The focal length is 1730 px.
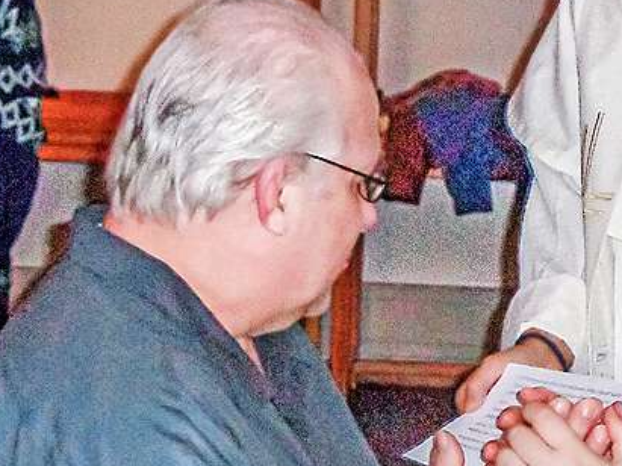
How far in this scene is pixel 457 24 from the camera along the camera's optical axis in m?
5.68

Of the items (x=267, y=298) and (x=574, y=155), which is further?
(x=574, y=155)

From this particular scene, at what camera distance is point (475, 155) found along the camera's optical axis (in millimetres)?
5035

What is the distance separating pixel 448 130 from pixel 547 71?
2.87 metres

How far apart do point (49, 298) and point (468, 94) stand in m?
3.87

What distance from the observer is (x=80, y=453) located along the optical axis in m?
1.26

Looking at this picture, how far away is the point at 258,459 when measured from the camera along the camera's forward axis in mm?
1315

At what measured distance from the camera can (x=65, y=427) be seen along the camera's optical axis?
1.28 metres

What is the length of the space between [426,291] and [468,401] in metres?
3.73

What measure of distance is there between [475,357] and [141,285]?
14.3 ft

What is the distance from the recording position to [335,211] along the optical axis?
1435 mm

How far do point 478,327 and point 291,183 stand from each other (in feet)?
14.0

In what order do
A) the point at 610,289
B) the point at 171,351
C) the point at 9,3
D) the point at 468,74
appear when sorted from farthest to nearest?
the point at 468,74
the point at 9,3
the point at 610,289
the point at 171,351

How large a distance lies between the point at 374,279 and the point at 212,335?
3968 mm

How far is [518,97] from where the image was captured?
2.26 m

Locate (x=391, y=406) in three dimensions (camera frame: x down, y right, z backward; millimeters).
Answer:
(522, 242, -5225)

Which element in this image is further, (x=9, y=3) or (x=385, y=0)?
(x=385, y=0)

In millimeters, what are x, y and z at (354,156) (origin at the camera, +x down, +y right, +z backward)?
(-63, 36, -1436)

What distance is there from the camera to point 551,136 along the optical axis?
216 cm

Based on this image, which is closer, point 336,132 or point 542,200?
point 336,132

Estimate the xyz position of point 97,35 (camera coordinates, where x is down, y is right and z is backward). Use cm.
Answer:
(-65, -70, -581)

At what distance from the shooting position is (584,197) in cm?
207

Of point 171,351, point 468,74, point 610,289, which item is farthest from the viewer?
point 468,74
